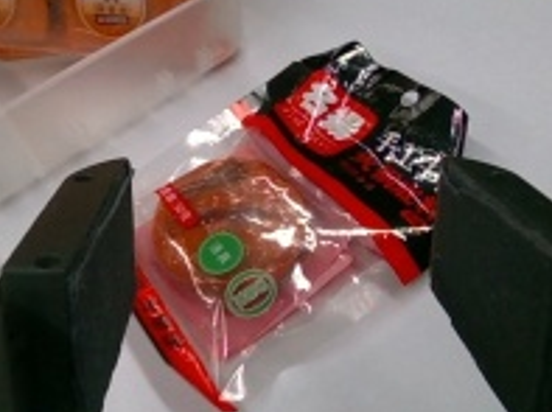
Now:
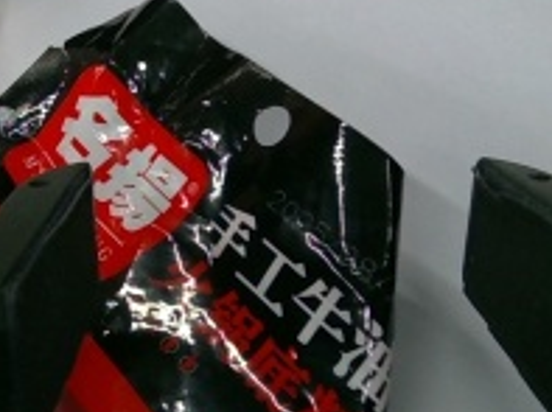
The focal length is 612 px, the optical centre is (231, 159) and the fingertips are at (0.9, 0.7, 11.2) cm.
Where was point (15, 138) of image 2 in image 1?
[277, 99]
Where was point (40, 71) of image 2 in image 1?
[289, 71]
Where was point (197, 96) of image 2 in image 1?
[372, 86]
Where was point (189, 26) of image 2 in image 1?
[367, 56]
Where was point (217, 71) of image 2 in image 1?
[382, 76]
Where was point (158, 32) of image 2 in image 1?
[352, 58]
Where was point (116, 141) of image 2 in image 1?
[330, 104]
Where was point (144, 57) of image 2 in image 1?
[344, 68]
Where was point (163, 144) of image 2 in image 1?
[354, 106]
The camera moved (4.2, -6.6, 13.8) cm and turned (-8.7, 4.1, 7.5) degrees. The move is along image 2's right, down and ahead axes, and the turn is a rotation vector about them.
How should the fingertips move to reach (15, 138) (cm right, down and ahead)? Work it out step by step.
Same point in image 1: (277, 99)
Lens distortion: small
Without the rotation = (277, 99) rotated by (8.7, -4.1, -7.5) degrees = (219, 1)
Shift in x = 219 - 15 = 204 px
Pixels from centre = 219 - 231 = -12 px
Depth = (focal length * move right - pixels from centre * move ahead) / shift = (612 * 4.2 - (-12) * 13.8) / 204 = (2570.4 - (-165.6)) / 204 = 2736 / 204 = 13.4 cm
Right of the camera = (x - centre x) * depth / focal length = (15 - 231) * 13.4 / 612 = -4.7 cm
Down from the camera = (y - centre y) * depth / focal length = (138 - 159) * 13.4 / 612 = -0.5 cm
Offset = (right, down, depth) - fingertips = (-4.7, -0.5, 13.4) - (0.9, 0.7, 11.2) = (-5.6, -1.2, 2.2) cm
Between the fingers? no
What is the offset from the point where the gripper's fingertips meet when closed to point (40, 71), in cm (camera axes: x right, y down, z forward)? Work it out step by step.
Same point in image 1: (289, 71)
Lens distortion: small
Without the rotation = (289, 71) rotated by (8.7, -4.1, -7.5) degrees = (228, -30)
Shift in x = 228 - 40 = 188 px
Pixels from centre = 228 - 231 = -3 px
Depth = (focal length * move right - pixels from centre * move ahead) / shift = (612 * 4.2 - (-3) * 13.8) / 188 = (2570.4 - (-41.4)) / 188 = 2611.8 / 188 = 13.9 cm
Right of the camera = (x - centre x) * depth / focal length = (40 - 231) * 13.9 / 612 = -4.3 cm
Down from the camera = (y - centre y) * depth / focal length = (71 - 159) * 13.9 / 612 = -2.0 cm
Offset = (right, down, depth) - fingertips = (-4.3, -2.0, 13.9) - (0.9, 0.7, 11.2) = (-5.2, -2.7, 2.7) cm
Between the fingers? no
